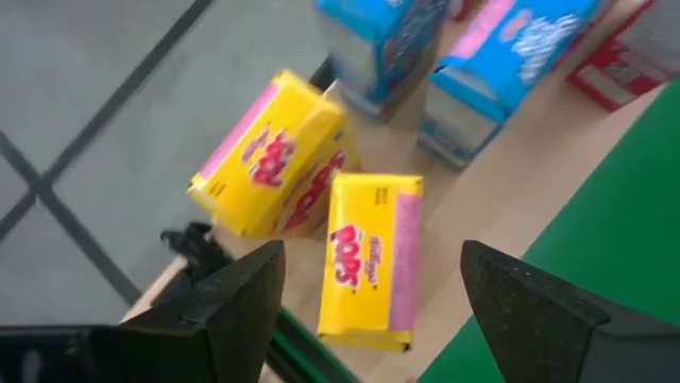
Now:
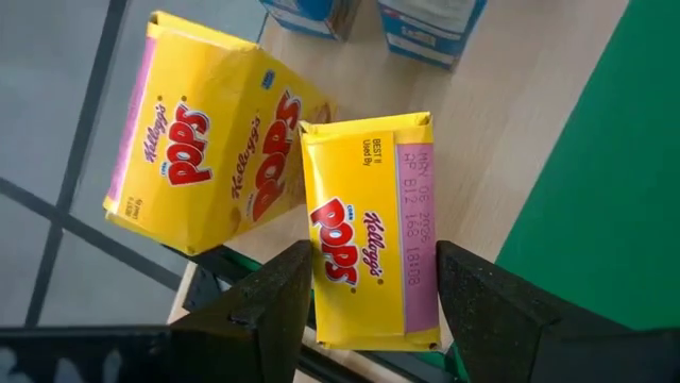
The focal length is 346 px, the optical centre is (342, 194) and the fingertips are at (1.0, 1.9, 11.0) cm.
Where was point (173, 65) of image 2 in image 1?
[286, 106]
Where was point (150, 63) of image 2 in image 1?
[270, 99]
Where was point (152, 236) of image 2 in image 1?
[215, 213]
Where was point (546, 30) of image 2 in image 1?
[537, 166]
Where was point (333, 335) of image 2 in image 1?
[332, 327]
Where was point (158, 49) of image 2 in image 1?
[279, 93]
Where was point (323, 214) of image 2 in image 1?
[340, 234]
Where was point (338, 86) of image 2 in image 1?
[371, 155]
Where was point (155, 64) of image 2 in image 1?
[274, 101]
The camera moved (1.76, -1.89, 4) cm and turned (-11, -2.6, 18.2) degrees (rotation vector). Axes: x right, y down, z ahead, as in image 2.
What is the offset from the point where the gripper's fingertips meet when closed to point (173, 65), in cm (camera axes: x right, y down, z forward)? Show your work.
Match in image 1: (286, 106)
Lens distortion: small
Without the rotation = (286, 106) rotated by (11, 2.6, -18.2) degrees = (262, 54)
Disparity in x = 262 − 173 = 89 px
Pixels from centre = 262 − 342 = -80 px
Depth = (focal length × move right − pixels from centre × move ahead) ÷ disparity = (346 × 1.76 − (-80) × 4) ÷ 89 = (608.96 − (-320)) ÷ 89 = 928.96 ÷ 89 = 10.4 cm
Right of the camera = (x − centre x) × depth ÷ focal length = (173 − 342) × 10.4 ÷ 346 = -5.1 cm
Down from the camera = (y − centre y) × depth ÷ focal length = (65 − 194) × 10.4 ÷ 346 = -3.9 cm
Offset = (right, down, depth) − fingertips = (-5.1, -3.9, 10.4) − (1.0, 1.9, 11.0) = (-6.1, -5.8, -0.6) cm
Between the fingers? no
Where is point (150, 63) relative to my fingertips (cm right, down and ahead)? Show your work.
Match in image 1: (270, 99)
Lens distortion: small
Without the rotation = (270, 99) rotated by (11, 2.6, -18.2) degrees = (243, 53)
Disparity in x = 243 − 150 = 93 px
Pixels from centre = 243 − 342 = -99 px
Depth = (focal length × move right − pixels from centre × move ahead) ÷ disparity = (346 × 1.76 − (-99) × 4) ÷ 93 = (608.96 − (-396)) ÷ 93 = 1004.96 ÷ 93 = 10.8 cm
Right of the camera ≈ -6.1 cm
Down from the camera ≈ -4.2 cm
Offset = (right, down, depth) − fingertips = (-6.1, -4.2, 10.8) − (1.0, 1.9, 11.0) = (-7.1, -6.1, -0.2) cm
Between the fingers? no
